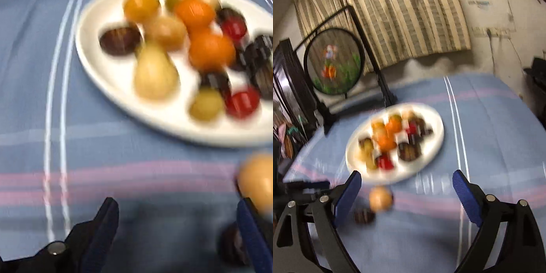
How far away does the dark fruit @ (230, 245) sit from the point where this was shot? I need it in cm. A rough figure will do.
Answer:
14
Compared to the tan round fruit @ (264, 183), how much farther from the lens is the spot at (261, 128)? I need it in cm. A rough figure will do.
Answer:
4
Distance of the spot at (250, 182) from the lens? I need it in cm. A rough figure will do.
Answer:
16
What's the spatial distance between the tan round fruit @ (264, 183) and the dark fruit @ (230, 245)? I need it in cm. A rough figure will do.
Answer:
5
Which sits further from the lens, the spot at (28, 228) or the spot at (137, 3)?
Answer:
spot at (137, 3)
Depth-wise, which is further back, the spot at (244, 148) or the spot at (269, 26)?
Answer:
spot at (269, 26)
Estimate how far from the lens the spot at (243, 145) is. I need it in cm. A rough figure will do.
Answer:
19
